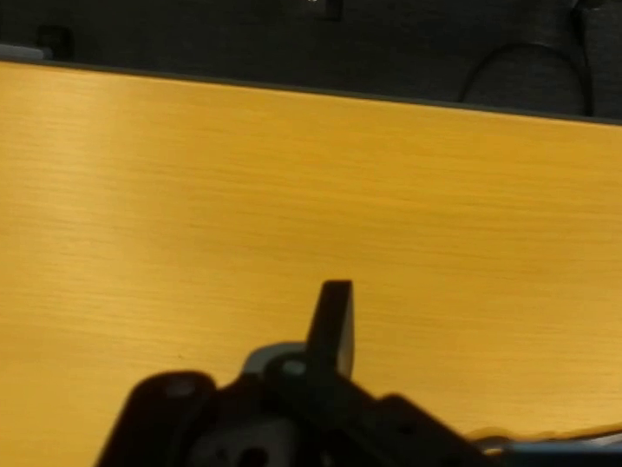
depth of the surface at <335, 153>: 44.1 centimeters.
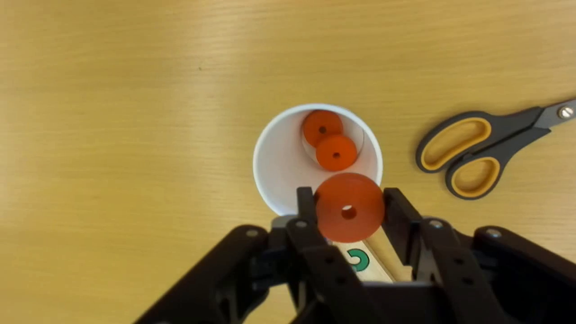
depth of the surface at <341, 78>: 30.4 centimeters.
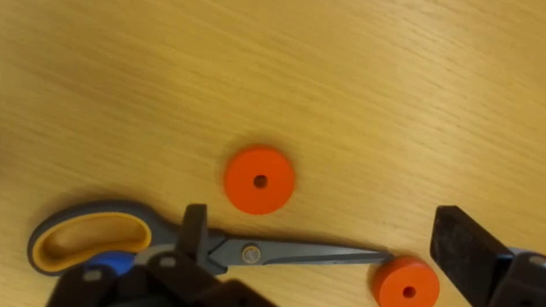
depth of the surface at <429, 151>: 23.3 centimeters.
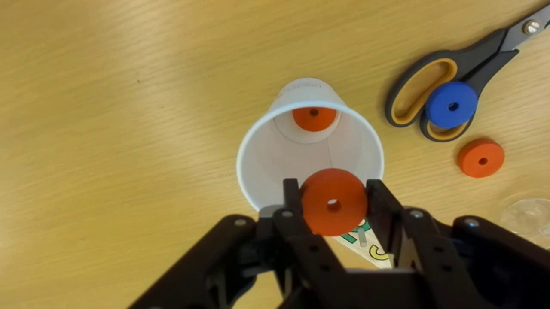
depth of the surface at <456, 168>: 30.1 centimeters.
